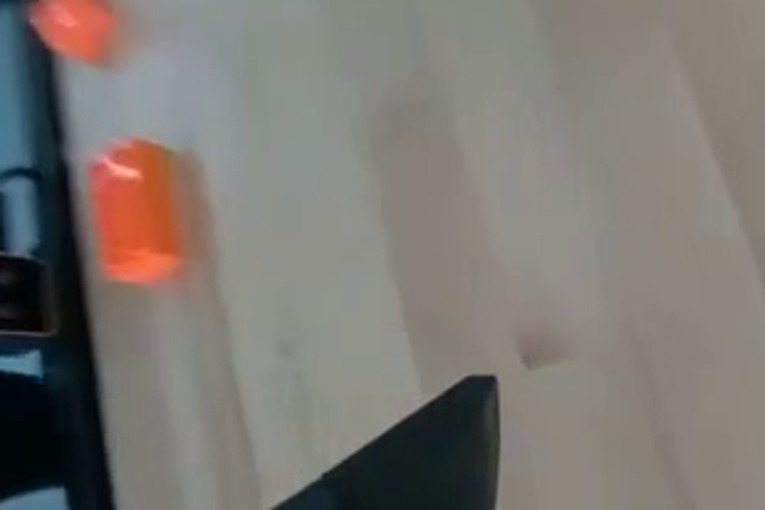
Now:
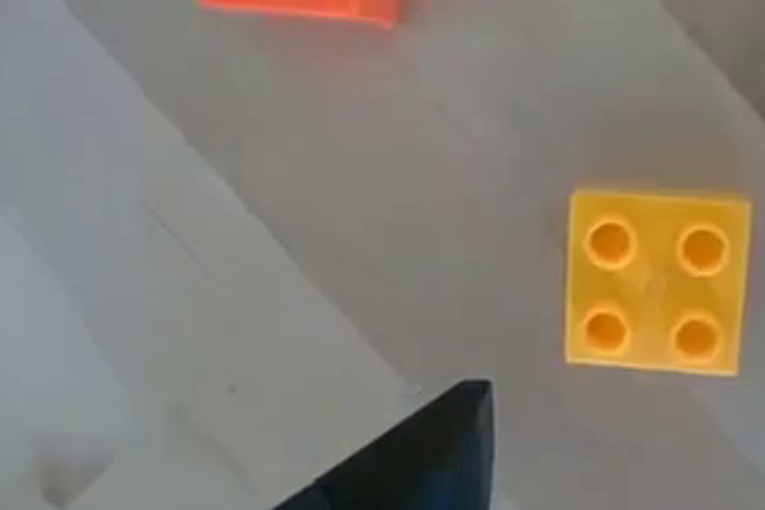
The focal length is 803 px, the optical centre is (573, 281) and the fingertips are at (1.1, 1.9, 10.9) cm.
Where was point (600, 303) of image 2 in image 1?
out of view
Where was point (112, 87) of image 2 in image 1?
[697, 143]
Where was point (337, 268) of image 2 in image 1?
out of view
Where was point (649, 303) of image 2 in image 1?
out of view
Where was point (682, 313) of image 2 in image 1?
out of view
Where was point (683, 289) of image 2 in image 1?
out of view
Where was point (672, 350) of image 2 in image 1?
out of view
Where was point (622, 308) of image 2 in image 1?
out of view
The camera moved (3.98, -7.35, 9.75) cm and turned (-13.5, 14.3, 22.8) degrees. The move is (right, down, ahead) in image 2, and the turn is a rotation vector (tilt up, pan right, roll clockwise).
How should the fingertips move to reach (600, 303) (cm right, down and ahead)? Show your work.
Same point in image 1: out of view, so can't triangulate
Estimated depth: about 15.3 cm
Right of the camera = (x - centre x) * depth / focal length = (600 - 573) * 15.3 / 803 = 0.5 cm
Down from the camera = (y - centre y) * depth / focal length = (303 - 281) * 15.3 / 803 = 0.4 cm
From the fingertips = (right, down, depth) - fingertips = (0.5, 0.4, 15.3) - (1.1, 1.9, 10.9) = (-0.6, -1.5, 4.4) cm
Between the fingers? no
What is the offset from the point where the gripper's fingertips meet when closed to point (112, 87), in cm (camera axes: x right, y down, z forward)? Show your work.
Same point in image 1: (697, 143)
Lens distortion: small
With the camera's turn undone = (697, 143) rotated by (13.5, -14.3, -22.8) degrees = (394, -60)
Shift in x = 394 - 112 = 282 px
Pixels from centre = 394 - 573 = -179 px
Depth = (focal length * move right - pixels from centre * move ahead) / shift = (803 * 3.98 - (-179) * 9.75) / 282 = (3195.94 - (-1745.25)) / 282 = 4941.19 / 282 = 17.5 cm
Right of the camera = (x - centre x) * depth / focal length = (112 - 573) * 17.5 / 803 = -10.0 cm
Down from the camera = (y - centre y) * depth / focal length = (87 - 281) * 17.5 / 803 = -4.2 cm
From the fingertips = (right, down, depth) - fingertips = (-10.0, -4.2, 17.5) - (1.1, 1.9, 10.9) = (-11.1, -6.1, 6.6) cm
Between the fingers? no
